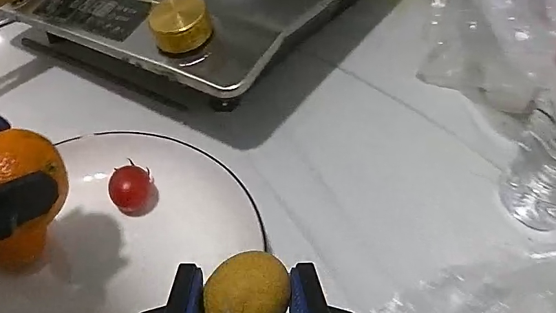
**Horizontally in the photo, is the path from the round plate at <107, 265> to the small yellow fruit at <248, 286> to the right or to the left?**
right

**Does the red cherry tomato at <130, 184> have a width larger than 0.014 m? Return a boolean.**
true

**What depth direction, closer to the camera or farther from it, takes the red cherry tomato at <130, 184> to the small yellow fruit at <248, 286>?**
closer

**Relative to the small yellow fruit at <248, 286>, is the round plate at <107, 265> farther from or closer to the camera?**
farther

**From the camera's view, to reach the small yellow fruit at <248, 286>, which way must the red cherry tomato at <130, 184> travel horizontally?**
right

